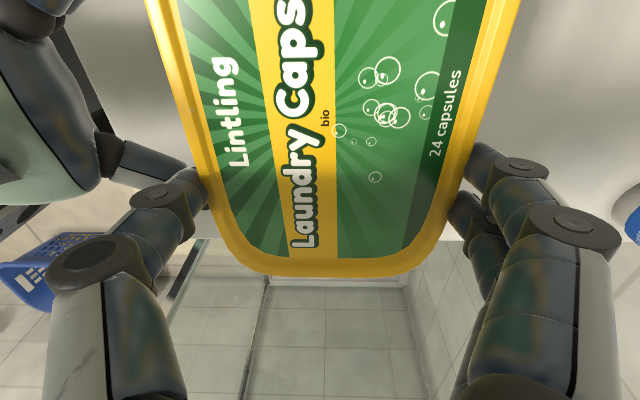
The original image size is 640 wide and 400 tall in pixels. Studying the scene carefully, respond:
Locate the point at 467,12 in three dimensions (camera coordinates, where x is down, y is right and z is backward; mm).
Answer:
(-55, 43, -85)

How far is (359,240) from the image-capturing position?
5.59 inches

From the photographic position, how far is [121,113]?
0.751ft

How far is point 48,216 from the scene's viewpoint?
1455 mm

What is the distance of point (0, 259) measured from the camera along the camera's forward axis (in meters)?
1.671

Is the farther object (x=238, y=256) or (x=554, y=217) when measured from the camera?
(x=238, y=256)

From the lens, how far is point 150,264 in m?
0.086

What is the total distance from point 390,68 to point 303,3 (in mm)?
33

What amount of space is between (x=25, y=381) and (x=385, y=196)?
192.6 cm

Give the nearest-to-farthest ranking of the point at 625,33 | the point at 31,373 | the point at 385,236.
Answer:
1. the point at 385,236
2. the point at 625,33
3. the point at 31,373

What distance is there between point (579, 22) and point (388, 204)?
7.29 inches

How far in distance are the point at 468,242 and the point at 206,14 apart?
0.396ft

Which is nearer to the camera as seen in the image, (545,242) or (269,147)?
(545,242)

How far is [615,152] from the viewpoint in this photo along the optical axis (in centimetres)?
23.5

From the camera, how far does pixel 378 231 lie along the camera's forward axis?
0.452ft

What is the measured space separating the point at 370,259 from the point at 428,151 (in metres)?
0.065

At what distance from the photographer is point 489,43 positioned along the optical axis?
0.089 metres

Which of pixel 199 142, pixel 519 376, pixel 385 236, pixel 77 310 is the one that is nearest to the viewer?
pixel 519 376

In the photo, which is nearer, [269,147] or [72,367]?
[72,367]

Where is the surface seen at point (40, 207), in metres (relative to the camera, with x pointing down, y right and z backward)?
(0.016, -0.603, -0.620)

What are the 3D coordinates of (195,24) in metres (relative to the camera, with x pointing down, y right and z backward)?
(-0.054, -0.038, -0.089)

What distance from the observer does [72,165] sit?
0.119m

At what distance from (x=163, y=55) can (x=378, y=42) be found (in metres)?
0.069
